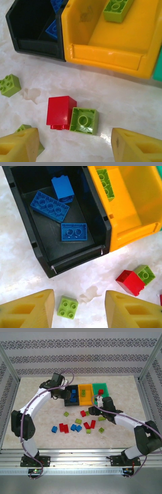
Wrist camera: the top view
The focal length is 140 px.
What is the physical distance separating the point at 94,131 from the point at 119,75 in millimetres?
89

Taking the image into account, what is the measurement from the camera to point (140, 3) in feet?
0.793

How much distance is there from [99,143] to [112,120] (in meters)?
0.034

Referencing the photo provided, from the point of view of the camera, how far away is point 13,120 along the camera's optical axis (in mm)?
237

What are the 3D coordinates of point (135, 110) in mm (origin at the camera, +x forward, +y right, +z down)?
(181, 72, 38)

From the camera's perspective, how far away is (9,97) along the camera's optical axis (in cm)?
26.1

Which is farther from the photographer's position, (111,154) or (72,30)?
(72,30)

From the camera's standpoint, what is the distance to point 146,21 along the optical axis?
22.4 cm

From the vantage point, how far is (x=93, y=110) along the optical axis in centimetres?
17.4

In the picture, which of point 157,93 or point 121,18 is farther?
point 121,18

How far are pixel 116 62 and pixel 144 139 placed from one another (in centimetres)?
11.6

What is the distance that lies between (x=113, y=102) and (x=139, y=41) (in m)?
0.103

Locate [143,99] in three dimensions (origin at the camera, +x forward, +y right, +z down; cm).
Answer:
(18.4, 8.3, 2.4)

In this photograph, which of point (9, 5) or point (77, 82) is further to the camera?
point (9, 5)

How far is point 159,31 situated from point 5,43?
1.101 feet

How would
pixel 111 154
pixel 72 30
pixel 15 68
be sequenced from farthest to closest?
pixel 15 68, pixel 72 30, pixel 111 154

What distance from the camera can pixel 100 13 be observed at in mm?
255

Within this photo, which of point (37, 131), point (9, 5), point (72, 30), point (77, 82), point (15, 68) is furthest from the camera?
point (9, 5)

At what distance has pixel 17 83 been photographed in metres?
0.258

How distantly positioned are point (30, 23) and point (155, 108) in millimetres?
264

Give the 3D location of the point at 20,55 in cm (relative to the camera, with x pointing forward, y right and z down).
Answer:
(29.8, -13.5, -5.6)

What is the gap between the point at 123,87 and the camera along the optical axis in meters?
0.198

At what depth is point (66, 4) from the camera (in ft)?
0.605
